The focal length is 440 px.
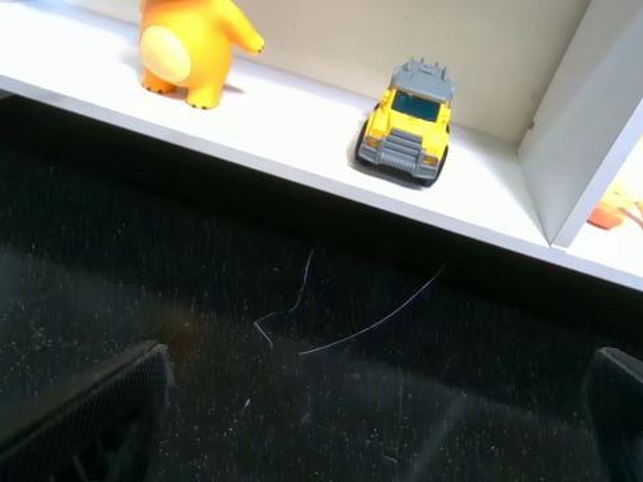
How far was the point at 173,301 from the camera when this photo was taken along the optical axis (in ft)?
1.002

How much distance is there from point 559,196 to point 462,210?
70mm

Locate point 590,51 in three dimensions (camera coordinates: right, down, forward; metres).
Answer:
(0.207, -0.146, 0.318)

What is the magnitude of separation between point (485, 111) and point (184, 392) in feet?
1.220

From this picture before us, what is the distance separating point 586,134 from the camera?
283mm

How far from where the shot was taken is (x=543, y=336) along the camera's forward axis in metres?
0.349

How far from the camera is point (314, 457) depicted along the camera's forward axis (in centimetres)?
23.5

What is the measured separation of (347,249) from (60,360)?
0.229 meters

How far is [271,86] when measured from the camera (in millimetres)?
421

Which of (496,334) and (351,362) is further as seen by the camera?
(496,334)

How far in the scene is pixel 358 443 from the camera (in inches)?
9.69

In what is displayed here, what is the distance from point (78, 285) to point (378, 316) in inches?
8.30

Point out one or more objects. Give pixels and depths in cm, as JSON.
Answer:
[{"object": "orange-yellow duck", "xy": [188, 47], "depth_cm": 31.3}, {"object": "divider", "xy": [615, 113], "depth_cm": 25.3}, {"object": "yellow truck", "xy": [410, 122], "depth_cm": 29.0}]

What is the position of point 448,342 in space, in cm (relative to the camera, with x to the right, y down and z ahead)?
(9.7, 7.7, 32.4)

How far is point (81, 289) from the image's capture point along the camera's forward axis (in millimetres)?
299

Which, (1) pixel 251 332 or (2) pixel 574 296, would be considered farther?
(2) pixel 574 296

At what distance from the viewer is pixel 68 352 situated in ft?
0.851

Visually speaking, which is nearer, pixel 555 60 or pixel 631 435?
pixel 631 435
